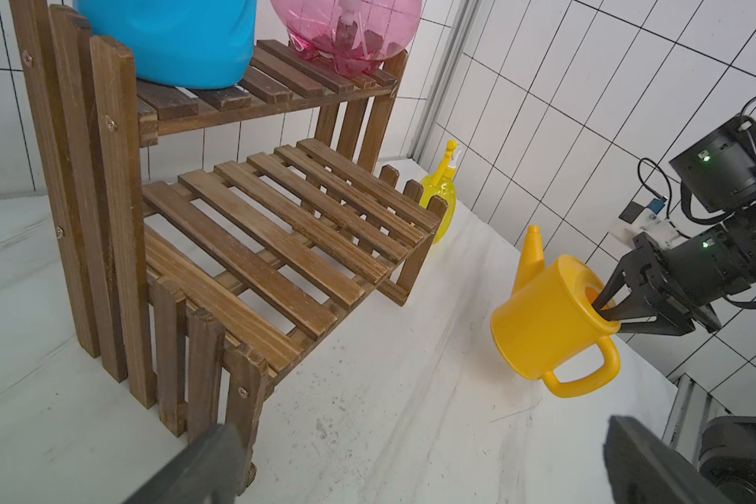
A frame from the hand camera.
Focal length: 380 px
The yellow watering can at pixel (547, 324) would vanish from the frame earliest under a pan in which direction, left or right?
Left.
Moving the yellow watering can at pixel (547, 324) which way, right or left, would make it less off-centre in the picture?
Left.
